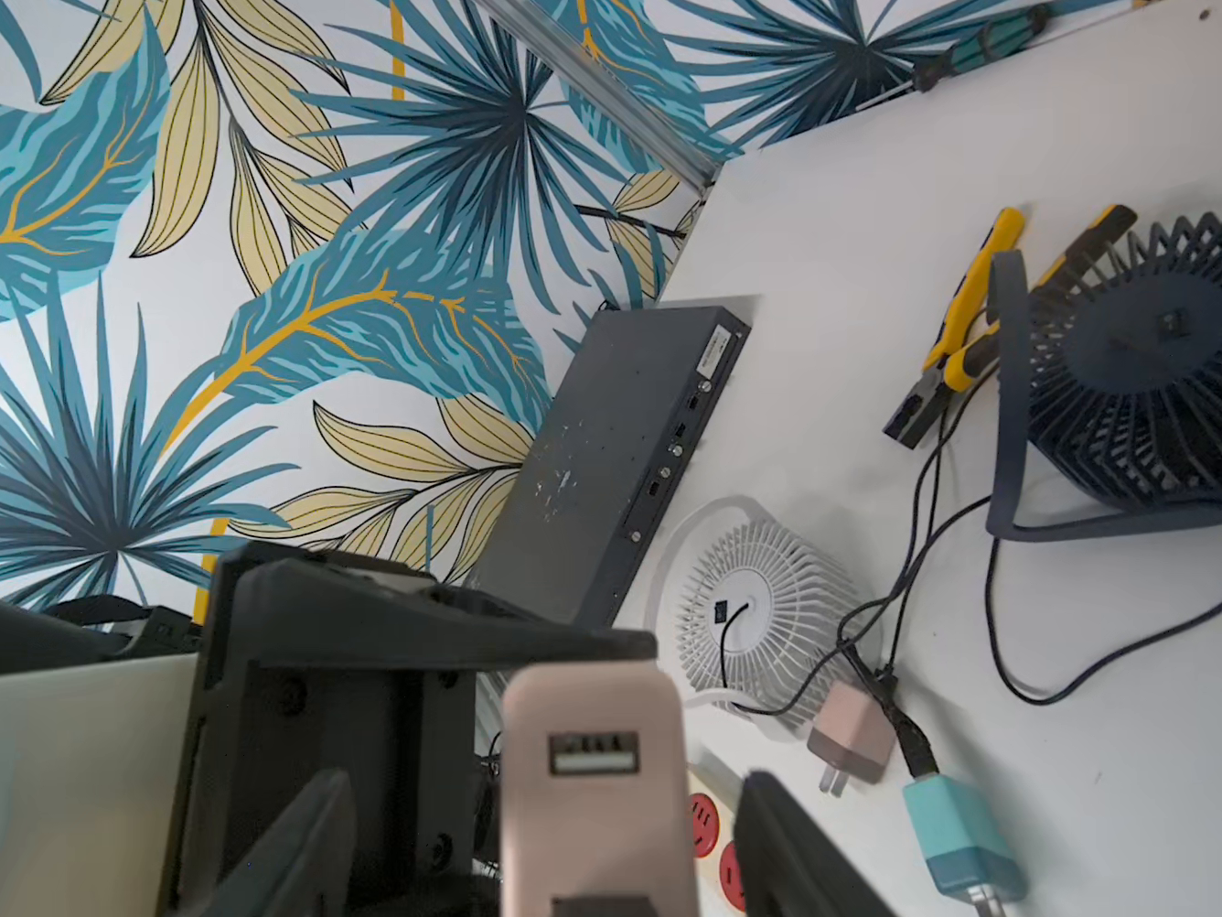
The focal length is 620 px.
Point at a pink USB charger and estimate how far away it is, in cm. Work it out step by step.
Location: (588, 814)
Opposite edges: (499, 837), (692, 835)
Size in pixels = √((692 − 499)² + (837 − 835)²) = 193 px
True size ≈ 2.5 cm
Distance from the camera = focal length × true size ÷ size in pixels = 620 × 2.5 ÷ 193 = 8.0 cm
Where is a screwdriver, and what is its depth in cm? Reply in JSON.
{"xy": [987, 48], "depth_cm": 51.0}
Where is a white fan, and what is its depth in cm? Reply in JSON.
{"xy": [755, 615], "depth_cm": 41.7}
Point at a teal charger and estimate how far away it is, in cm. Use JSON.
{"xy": [959, 846], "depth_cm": 29.4}
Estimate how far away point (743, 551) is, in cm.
45.1
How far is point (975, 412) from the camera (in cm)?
41.4
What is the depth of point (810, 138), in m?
0.698
